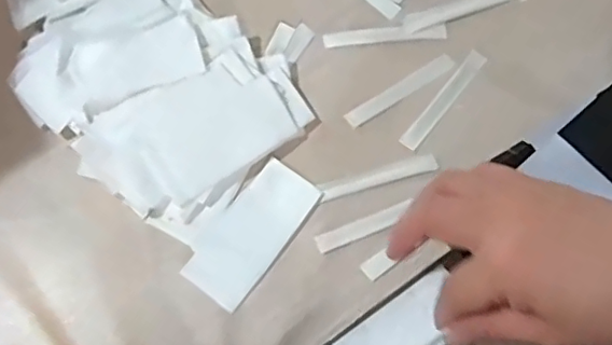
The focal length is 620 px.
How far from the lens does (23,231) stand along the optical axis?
0.414m

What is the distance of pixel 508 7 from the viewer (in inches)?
18.34

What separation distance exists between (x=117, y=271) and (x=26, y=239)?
65mm

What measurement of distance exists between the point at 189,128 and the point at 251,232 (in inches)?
3.19

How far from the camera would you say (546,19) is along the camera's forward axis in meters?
0.462

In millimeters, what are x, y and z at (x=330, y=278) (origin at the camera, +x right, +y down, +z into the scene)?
(16, 69, 403)

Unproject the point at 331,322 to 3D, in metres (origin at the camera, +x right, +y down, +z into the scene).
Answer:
(0.016, 0.095, 0.389)

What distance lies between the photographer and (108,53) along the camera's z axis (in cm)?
40.8

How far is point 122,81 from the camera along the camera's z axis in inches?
15.91

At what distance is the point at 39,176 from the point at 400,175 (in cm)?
24.9

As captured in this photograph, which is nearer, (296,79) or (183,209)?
(183,209)

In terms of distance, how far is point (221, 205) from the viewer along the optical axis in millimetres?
421

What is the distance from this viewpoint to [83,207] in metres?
0.421

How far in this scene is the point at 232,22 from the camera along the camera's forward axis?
1.428 feet

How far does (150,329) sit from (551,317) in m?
0.242

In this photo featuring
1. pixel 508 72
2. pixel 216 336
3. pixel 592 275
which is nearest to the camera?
pixel 592 275

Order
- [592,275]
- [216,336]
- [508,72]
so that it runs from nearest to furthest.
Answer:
[592,275]
[216,336]
[508,72]

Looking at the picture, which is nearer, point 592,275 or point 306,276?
point 592,275

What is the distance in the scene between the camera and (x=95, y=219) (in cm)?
42.0

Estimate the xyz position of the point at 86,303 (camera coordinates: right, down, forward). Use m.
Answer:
(-0.143, 0.086, 0.403)

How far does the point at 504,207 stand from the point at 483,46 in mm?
180

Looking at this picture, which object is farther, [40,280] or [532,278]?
[40,280]

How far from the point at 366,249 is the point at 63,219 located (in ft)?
0.678
